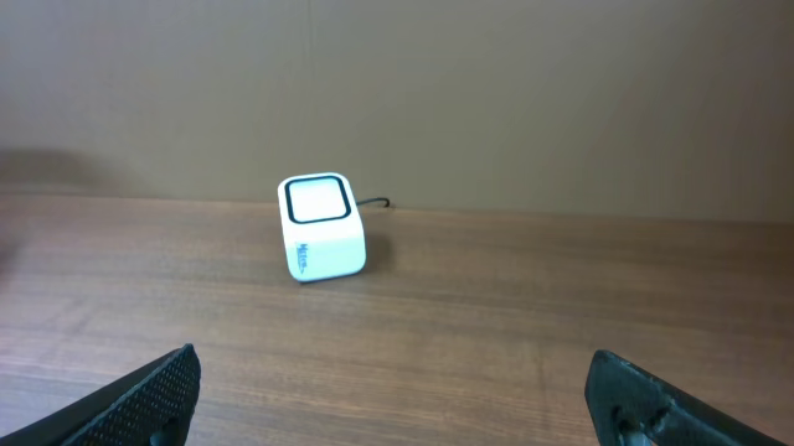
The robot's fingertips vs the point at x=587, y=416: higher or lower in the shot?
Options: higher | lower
higher
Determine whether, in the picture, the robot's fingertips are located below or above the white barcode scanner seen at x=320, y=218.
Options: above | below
below
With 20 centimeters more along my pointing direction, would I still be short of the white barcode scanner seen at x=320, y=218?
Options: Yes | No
Yes
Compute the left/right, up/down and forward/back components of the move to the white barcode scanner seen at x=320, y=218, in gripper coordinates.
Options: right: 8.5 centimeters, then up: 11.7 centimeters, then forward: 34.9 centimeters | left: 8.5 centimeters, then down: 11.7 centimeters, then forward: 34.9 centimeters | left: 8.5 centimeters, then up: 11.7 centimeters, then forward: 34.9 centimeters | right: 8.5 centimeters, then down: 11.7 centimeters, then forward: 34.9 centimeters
left: 8.5 centimeters, then down: 11.7 centimeters, then forward: 34.9 centimeters
